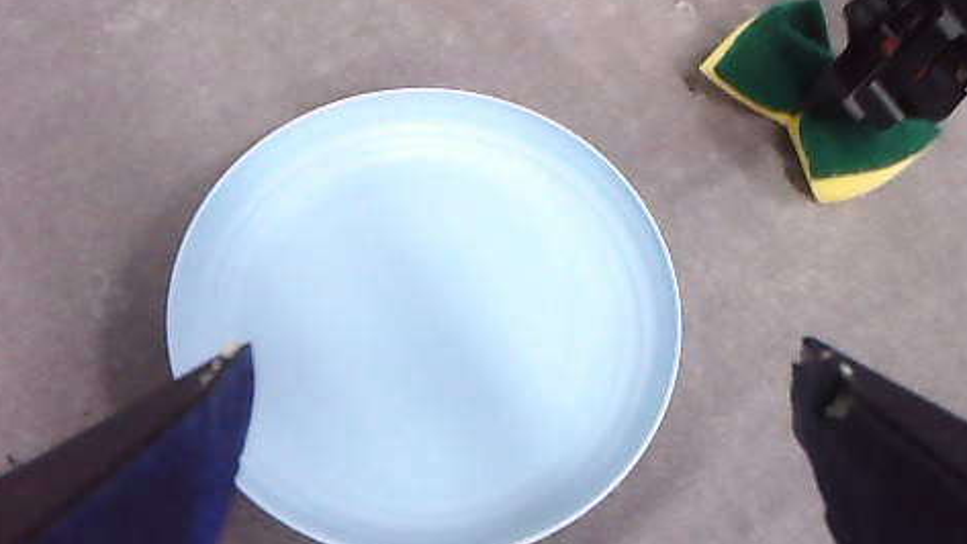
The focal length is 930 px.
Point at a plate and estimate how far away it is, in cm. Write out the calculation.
Position in the image: (426, 318)
Opposite edges: (309, 112), (550, 535)
Size in the image = √((550 − 309)² + (535 − 112)²) = 487 px
Actual size ≈ 20.4 cm
Depth = focal length × actual size ÷ size in the image = 930 × 20.4 ÷ 487 = 39.0 cm
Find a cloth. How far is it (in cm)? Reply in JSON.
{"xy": [781, 62], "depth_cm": 45.7}
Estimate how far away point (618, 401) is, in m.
0.376
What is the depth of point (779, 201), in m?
0.453
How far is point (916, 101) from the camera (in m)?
0.392
